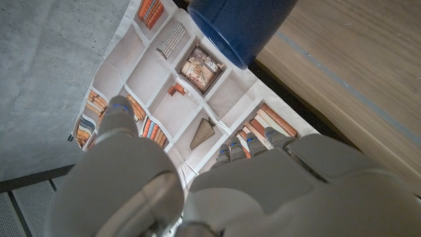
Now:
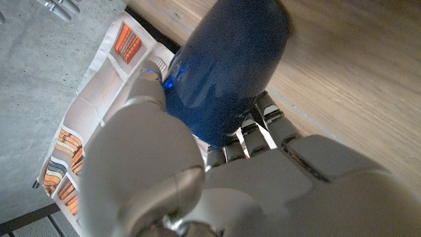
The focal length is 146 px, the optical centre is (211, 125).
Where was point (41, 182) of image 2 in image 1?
[75, 136]
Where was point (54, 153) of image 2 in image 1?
[85, 111]
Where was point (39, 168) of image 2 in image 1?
[73, 125]
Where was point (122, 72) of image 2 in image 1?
[145, 38]
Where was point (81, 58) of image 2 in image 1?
[108, 27]
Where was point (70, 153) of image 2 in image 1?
[97, 112]
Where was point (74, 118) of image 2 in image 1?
[101, 82]
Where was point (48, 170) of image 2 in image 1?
[80, 125]
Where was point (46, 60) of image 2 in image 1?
[78, 25]
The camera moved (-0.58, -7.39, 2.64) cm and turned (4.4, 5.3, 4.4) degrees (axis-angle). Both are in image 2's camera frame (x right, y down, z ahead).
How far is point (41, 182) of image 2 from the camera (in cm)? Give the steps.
In image 1: (75, 136)
Lens distortion: small, but non-square pixels can throw off triangulation
Depth ≈ 67.4 cm
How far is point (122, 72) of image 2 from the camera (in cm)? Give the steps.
In image 1: (145, 38)
Lens distortion: small, but non-square pixels can throw off triangulation
Depth ≈ 60.7 cm
